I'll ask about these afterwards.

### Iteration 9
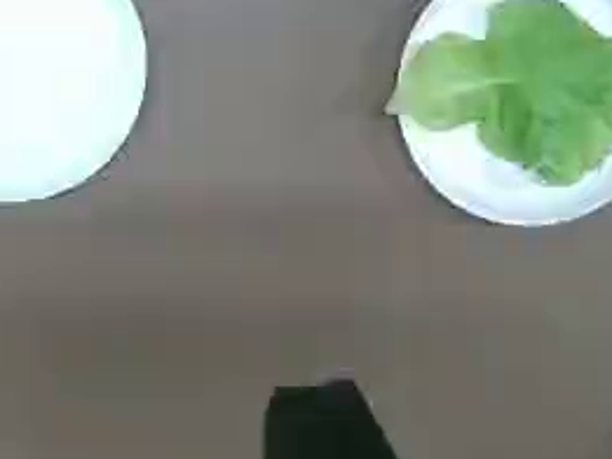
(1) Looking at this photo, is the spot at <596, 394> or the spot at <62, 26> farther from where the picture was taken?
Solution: The spot at <596, 394>.
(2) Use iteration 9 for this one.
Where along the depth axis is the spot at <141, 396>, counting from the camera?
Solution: Approximately 65.4 cm.

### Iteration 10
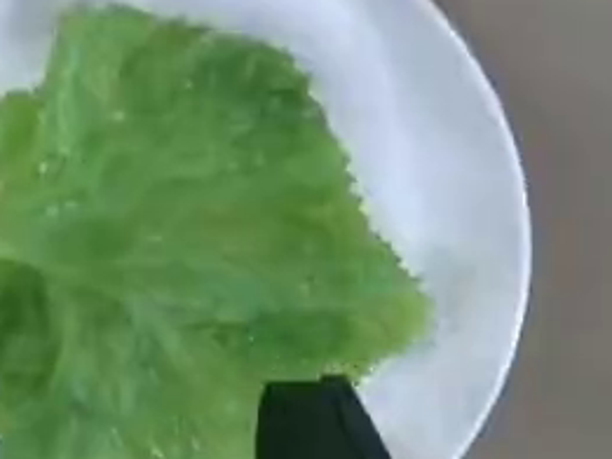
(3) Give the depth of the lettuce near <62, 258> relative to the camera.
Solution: Approximately 18.6 cm.
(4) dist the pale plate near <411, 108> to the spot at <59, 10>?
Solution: Approximately 7.7 cm.
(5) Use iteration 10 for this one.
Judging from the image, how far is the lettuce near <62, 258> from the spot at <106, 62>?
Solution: Approximately 4.2 cm.
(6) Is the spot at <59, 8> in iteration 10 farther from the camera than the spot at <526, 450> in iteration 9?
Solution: No.

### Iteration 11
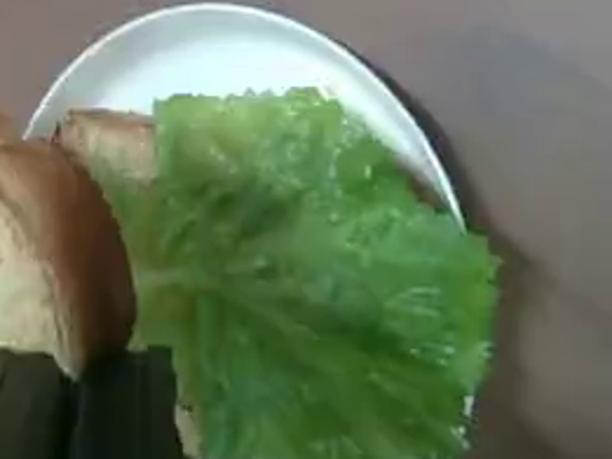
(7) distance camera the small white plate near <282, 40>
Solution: Approximately 27.5 cm.
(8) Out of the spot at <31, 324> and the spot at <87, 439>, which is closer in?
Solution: The spot at <87, 439>.
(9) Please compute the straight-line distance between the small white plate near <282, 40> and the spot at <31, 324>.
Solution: Approximately 15.3 cm.
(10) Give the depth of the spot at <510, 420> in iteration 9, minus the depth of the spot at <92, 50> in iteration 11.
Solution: 39.8 cm.
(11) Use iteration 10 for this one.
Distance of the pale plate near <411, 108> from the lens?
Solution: Approximately 19.9 cm.
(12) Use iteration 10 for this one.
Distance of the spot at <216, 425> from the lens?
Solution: Approximately 21.2 cm.
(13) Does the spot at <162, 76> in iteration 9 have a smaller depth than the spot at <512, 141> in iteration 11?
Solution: No.
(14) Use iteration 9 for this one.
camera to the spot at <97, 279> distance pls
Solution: Approximately 63.0 cm.
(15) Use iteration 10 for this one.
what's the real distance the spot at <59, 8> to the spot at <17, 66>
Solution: Approximately 1.6 cm.
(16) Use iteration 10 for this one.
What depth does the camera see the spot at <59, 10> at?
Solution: Approximately 17.8 cm.
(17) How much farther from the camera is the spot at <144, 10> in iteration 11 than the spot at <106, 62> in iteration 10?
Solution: 13.9 cm.
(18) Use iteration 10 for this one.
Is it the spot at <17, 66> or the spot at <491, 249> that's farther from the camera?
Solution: The spot at <491, 249>.
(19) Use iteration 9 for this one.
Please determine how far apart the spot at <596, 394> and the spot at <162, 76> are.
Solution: Approximately 38.3 cm.
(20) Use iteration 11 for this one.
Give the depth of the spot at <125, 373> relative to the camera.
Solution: Approximately 14.1 cm.
